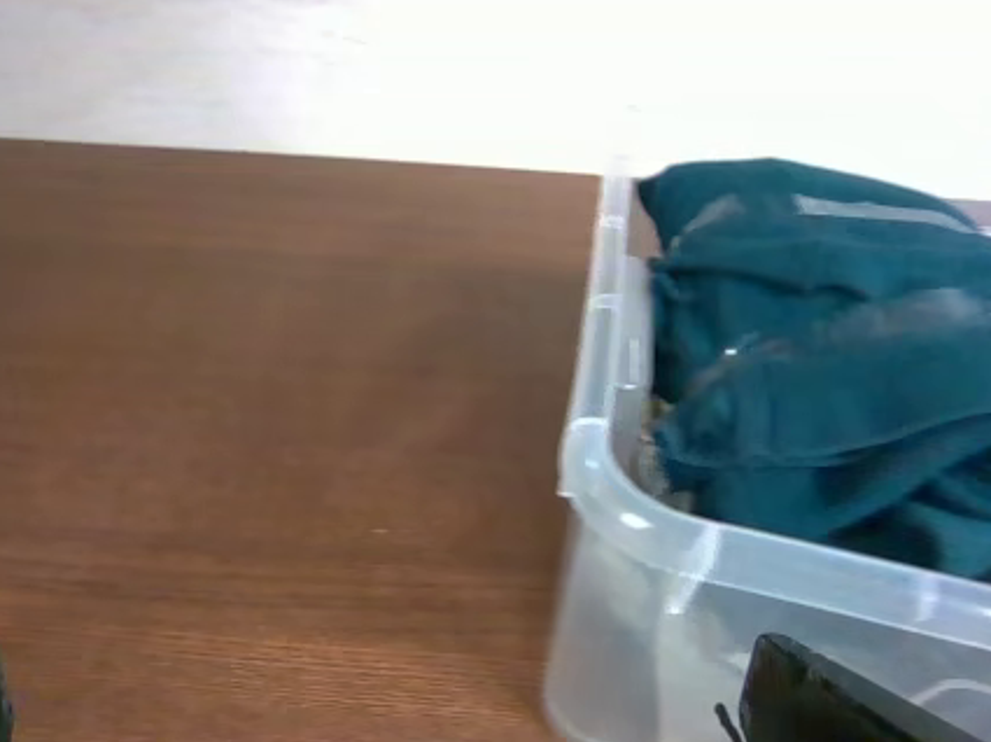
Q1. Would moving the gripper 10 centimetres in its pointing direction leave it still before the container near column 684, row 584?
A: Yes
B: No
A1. B

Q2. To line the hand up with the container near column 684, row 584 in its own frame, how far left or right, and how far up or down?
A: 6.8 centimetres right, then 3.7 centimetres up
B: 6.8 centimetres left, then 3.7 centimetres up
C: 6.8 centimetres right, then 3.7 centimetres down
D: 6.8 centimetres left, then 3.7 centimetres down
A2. C

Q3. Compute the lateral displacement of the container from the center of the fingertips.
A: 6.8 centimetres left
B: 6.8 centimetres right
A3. B

